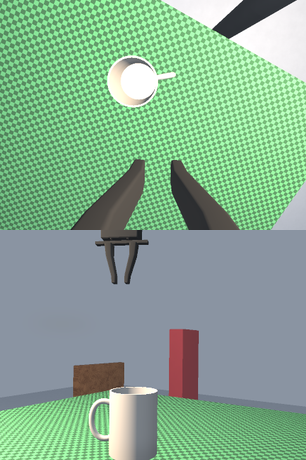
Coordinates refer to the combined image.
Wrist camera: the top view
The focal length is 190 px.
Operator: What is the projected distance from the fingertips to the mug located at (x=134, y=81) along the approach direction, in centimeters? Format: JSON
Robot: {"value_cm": 31.4}
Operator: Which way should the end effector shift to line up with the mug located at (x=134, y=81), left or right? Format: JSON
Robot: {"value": "left"}
